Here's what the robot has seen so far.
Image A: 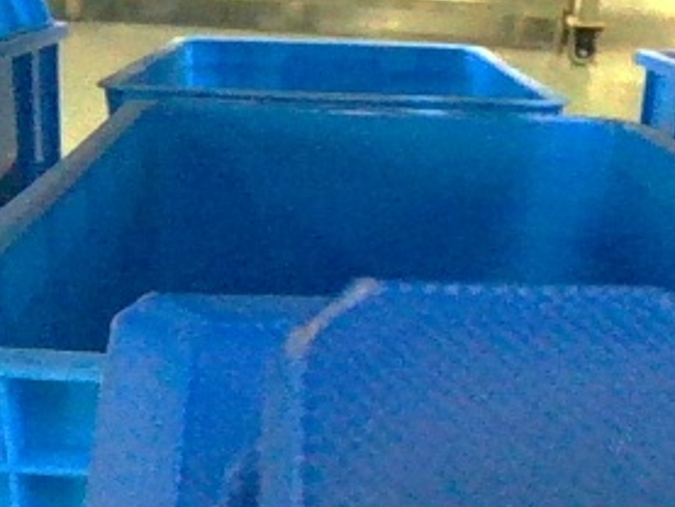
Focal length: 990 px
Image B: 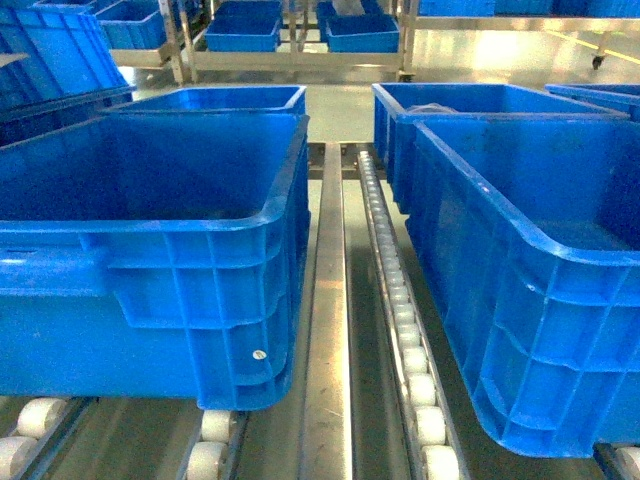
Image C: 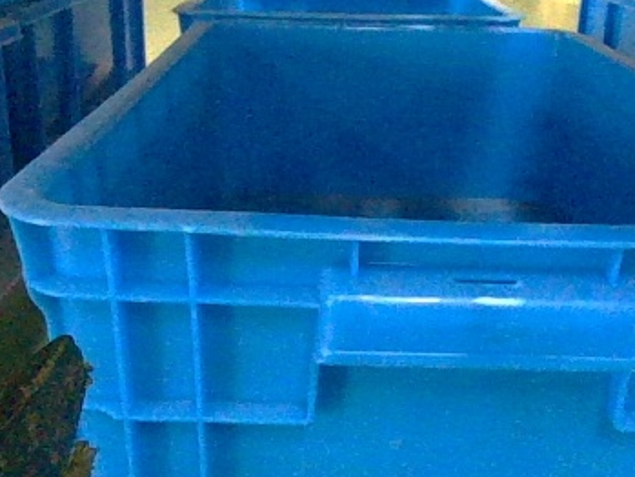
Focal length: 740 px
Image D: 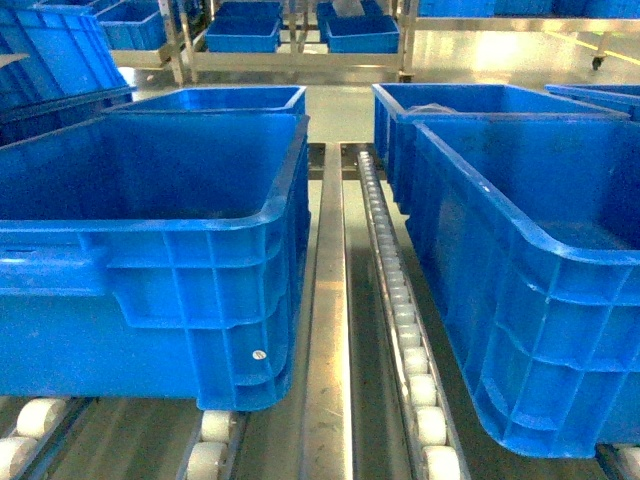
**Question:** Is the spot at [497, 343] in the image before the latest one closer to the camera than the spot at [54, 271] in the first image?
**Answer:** yes

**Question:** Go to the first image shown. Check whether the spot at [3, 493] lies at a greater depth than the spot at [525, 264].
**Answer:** no

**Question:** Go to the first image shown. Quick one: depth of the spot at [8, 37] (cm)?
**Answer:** 85.3 centimetres

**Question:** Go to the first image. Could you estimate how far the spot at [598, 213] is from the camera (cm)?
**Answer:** 63.4 centimetres

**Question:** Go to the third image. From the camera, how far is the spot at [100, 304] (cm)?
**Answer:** 24.4 centimetres

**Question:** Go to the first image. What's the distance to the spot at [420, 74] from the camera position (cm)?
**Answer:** 105.9 centimetres

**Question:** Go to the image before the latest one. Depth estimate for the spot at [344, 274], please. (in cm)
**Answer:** 23.1 centimetres

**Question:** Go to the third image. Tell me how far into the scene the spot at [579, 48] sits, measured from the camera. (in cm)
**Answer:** 55.3 centimetres

